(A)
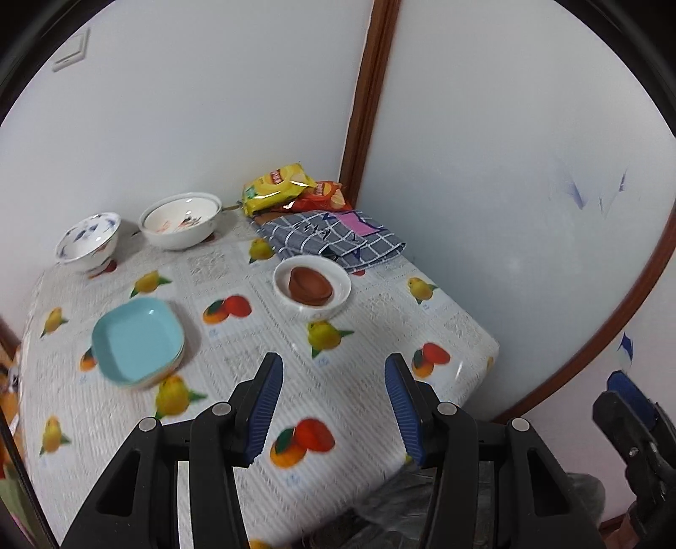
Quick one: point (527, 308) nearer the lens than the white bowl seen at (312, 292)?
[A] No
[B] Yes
A
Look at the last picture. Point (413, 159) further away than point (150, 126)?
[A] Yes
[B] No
A
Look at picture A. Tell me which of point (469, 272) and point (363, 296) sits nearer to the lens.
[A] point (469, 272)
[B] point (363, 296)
B
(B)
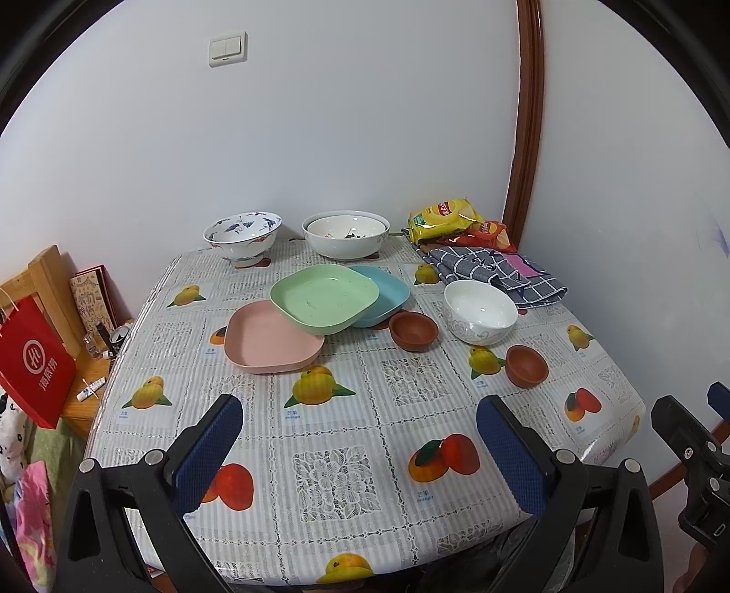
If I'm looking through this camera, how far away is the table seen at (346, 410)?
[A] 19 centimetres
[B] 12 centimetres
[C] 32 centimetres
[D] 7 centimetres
C
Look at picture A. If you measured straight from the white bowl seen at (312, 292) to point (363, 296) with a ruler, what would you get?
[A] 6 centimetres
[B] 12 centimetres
B
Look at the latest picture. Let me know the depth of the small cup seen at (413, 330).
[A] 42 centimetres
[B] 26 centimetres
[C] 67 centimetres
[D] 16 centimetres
A
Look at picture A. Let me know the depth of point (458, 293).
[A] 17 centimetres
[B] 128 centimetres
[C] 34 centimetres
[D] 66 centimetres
D
